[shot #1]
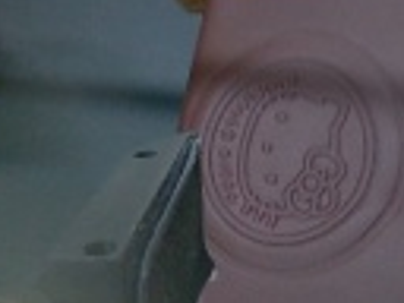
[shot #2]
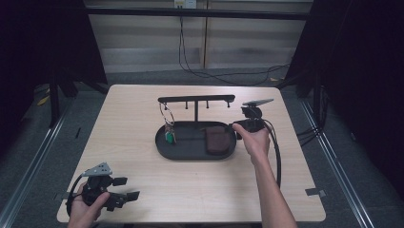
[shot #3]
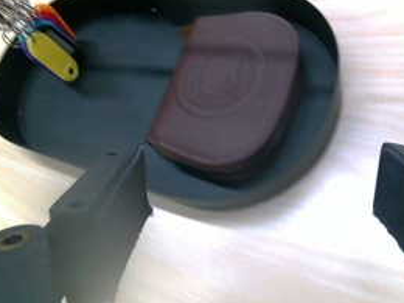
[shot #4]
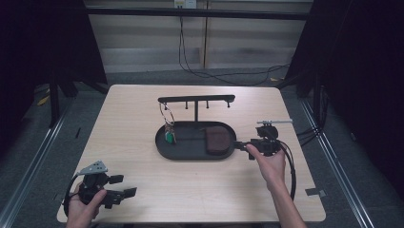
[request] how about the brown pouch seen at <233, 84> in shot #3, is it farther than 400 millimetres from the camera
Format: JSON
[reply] {"answer": false}
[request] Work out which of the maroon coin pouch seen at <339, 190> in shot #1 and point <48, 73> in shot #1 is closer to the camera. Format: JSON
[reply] {"answer": "maroon coin pouch seen at <339, 190> in shot #1"}
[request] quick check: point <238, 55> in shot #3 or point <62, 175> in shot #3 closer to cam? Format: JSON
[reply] {"answer": "point <238, 55> in shot #3"}
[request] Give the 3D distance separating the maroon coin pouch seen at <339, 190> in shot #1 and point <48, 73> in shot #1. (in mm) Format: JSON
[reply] {"answer_mm": 131}
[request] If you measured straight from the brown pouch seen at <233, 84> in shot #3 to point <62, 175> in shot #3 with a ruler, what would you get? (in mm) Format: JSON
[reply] {"answer_mm": 154}
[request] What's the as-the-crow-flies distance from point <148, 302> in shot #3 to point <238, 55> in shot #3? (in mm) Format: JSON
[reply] {"answer_mm": 161}
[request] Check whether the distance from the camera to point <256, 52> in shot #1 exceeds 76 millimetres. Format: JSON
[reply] {"answer": true}
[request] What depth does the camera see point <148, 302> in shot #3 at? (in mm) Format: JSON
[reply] {"answer_mm": 205}
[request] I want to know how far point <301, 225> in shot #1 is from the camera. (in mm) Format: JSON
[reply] {"answer_mm": 172}
